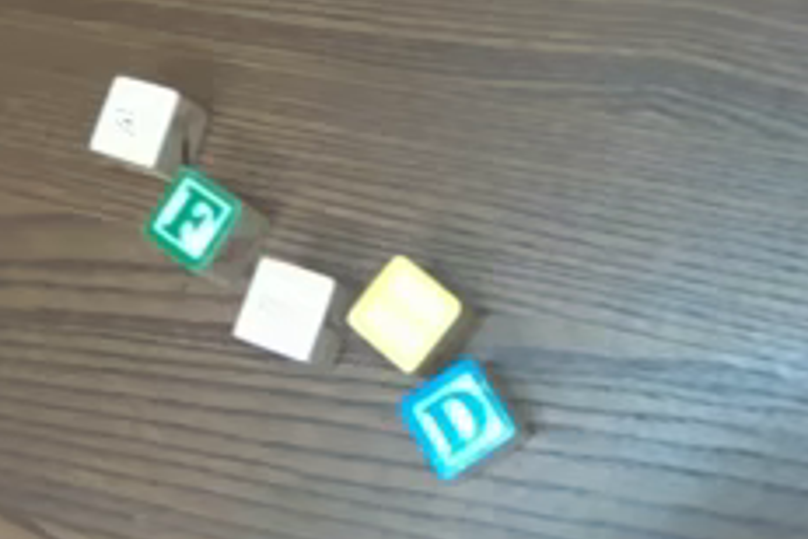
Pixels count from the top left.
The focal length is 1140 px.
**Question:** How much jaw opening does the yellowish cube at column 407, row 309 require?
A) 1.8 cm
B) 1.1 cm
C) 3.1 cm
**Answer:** C) 3.1 cm

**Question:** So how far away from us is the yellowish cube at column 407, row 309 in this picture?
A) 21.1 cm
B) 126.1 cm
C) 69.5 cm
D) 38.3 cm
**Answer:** D) 38.3 cm

